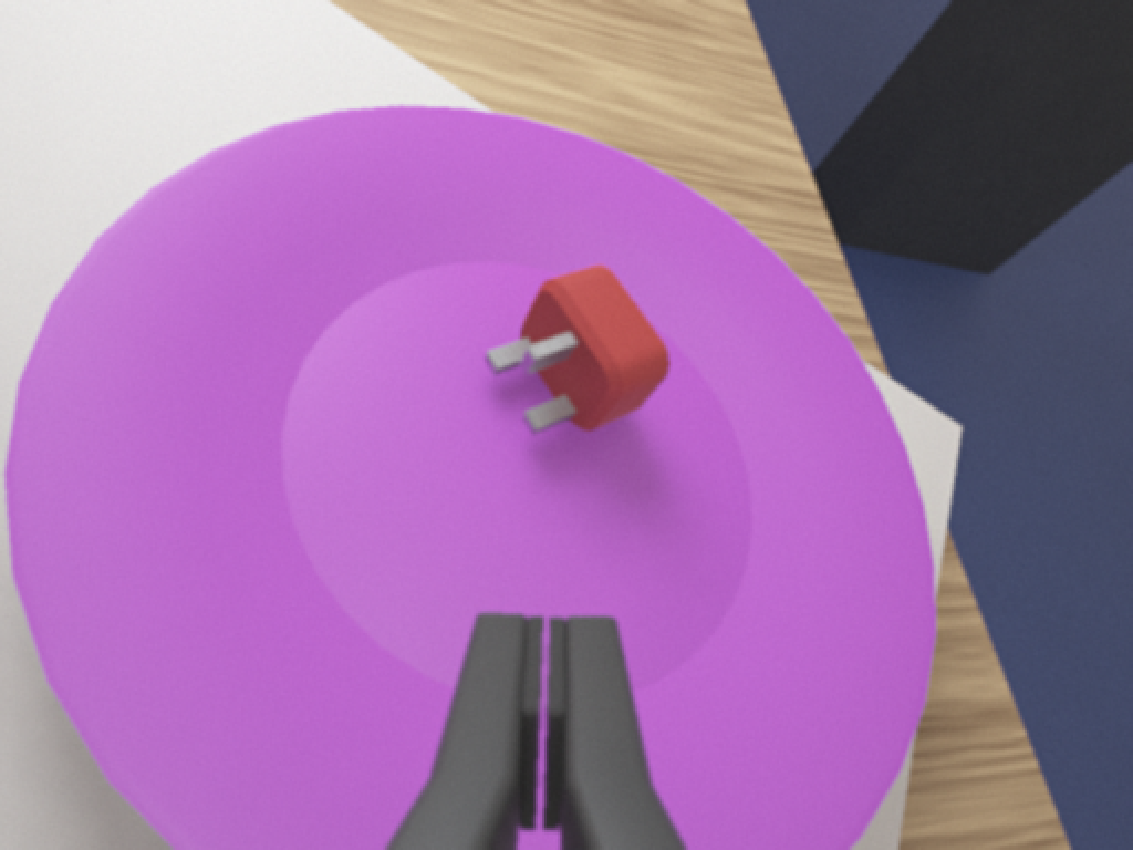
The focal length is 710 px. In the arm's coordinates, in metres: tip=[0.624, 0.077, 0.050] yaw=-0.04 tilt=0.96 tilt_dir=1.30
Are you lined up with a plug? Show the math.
Plug: pixel (587, 350)
Spot straight below the gripper: (451, 729)
Offset right in the image ≈ 0.022 m
Offset up in the image ≈ 0.095 m
Image right, in the arm's axes = (cos(yaw), sin(yaw)) = (cos(-0.04), sin(-0.04)) = (0.999, -0.040)
Image up, in the arm's axes = (-sin(yaw), cos(yaw)) = (0.040, 0.999)
Move = offset right · image right + offset up · image up = 0.022 · (0.999, -0.040) + 0.095 · (0.040, 0.999) = (0.026, 0.094) m
Target = tip + move = (0.624, 0.077) + (0.026, 0.094) = (0.650, 0.171) m
Distance to move = √(0.026² + 0.094²) = 0.098 m
Lined up (within 0.02 m)? 0.098 ≥ 0.02, so no
